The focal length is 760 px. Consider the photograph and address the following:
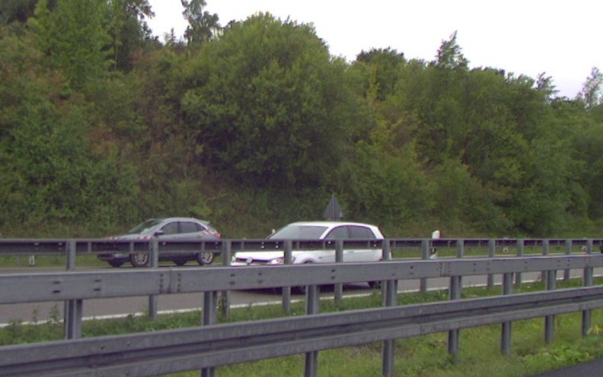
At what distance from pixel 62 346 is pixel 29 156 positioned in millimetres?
23924

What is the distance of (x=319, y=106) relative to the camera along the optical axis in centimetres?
3981

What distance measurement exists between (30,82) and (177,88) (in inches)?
645

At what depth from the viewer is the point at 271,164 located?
131ft

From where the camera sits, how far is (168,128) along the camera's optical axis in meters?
41.7

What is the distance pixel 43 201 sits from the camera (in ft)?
101

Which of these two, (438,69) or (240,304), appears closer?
(240,304)

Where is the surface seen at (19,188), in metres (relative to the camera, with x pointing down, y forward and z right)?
(-0.06, 29.86, -11.53)

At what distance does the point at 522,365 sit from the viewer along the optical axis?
29.1 feet

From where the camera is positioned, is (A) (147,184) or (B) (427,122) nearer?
(A) (147,184)

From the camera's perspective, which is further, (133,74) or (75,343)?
(133,74)

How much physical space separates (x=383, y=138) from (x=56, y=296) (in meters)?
51.2

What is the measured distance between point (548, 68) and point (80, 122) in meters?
51.2

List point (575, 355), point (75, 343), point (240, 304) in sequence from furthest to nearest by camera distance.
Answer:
point (240, 304), point (575, 355), point (75, 343)

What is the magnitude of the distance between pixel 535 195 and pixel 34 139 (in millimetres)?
41291

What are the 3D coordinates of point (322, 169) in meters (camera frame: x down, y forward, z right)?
(-0.98, 43.05, 0.99)

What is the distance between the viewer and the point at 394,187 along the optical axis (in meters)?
46.3

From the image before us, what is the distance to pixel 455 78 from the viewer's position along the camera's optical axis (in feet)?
219

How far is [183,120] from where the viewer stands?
39.8m

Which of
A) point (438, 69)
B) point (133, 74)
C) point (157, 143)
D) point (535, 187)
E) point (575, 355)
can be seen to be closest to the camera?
point (575, 355)

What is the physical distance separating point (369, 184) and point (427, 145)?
18.0 meters

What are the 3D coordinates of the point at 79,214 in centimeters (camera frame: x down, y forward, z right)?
(102, 3186, -958)

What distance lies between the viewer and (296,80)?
4076 cm
